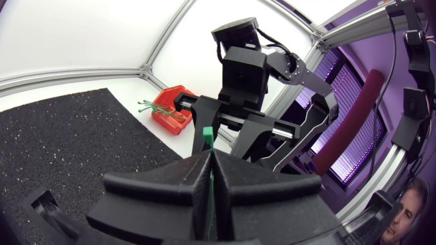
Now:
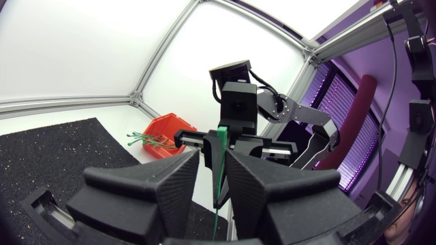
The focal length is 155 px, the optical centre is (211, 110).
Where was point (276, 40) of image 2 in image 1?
[285, 22]
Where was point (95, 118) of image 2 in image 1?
[106, 88]
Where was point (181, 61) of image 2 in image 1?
[192, 36]
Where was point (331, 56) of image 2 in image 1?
[338, 43]
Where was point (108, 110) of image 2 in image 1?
[118, 82]
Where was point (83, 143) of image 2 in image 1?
[94, 111]
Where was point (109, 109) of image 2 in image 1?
[119, 80]
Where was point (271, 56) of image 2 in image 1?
[280, 37]
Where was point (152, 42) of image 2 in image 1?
[163, 17]
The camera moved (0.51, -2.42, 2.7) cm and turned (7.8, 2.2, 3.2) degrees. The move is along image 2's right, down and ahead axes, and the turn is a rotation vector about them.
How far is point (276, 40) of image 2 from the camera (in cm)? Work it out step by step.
Match in image 1: (285, 22)
Lens distortion: too large to triangulate
Depth by eye ≈ 70.6 cm
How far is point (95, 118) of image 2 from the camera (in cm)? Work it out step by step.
Match in image 1: (106, 88)
Lens distortion: too large to triangulate
Depth by eye ≈ 44.9 cm
